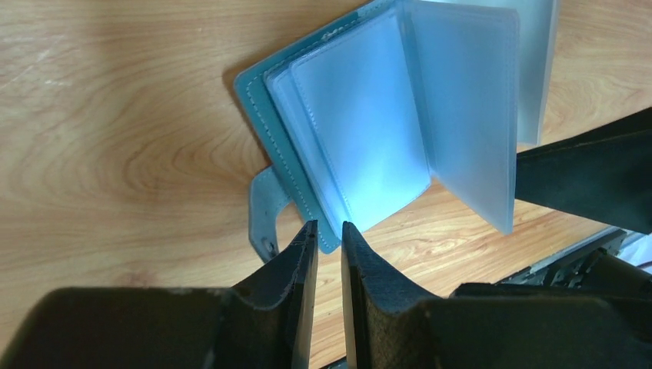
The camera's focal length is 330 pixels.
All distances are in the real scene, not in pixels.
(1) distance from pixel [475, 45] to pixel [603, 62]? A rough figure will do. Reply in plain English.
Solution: Taking depth into account, pixel [475, 45] and pixel [603, 62] are 0.23 m apart.
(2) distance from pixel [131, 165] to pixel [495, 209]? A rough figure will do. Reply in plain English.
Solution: Taking depth into account, pixel [131, 165] and pixel [495, 209] are 0.15 m apart.
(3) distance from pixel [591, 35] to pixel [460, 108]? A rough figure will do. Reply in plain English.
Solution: Taking depth into account, pixel [591, 35] and pixel [460, 108] are 0.18 m apart.
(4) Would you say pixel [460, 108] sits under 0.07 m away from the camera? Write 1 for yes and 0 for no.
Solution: 0
